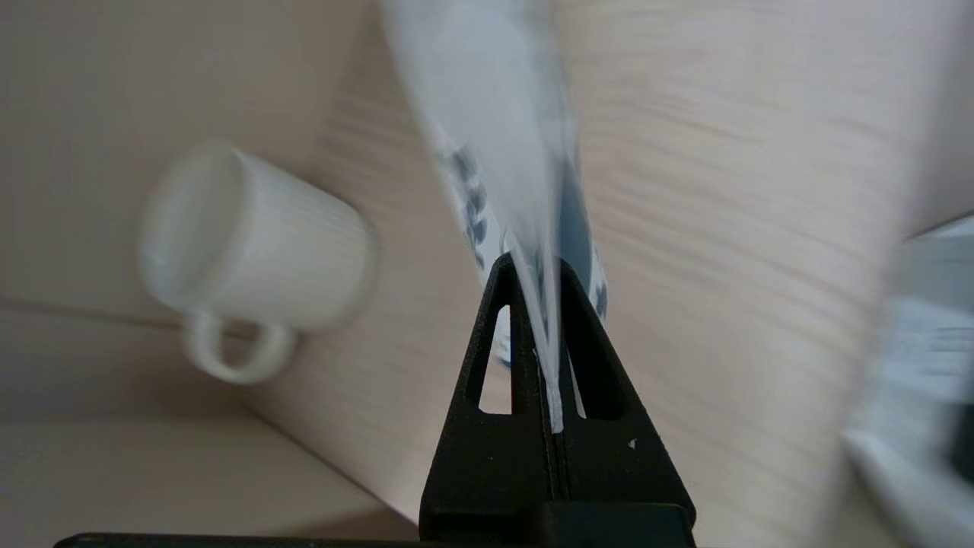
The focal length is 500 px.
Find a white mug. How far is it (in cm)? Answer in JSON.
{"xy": [259, 250], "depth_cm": 26.2}
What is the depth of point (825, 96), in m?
0.224
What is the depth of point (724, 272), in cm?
22.3
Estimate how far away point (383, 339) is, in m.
0.310
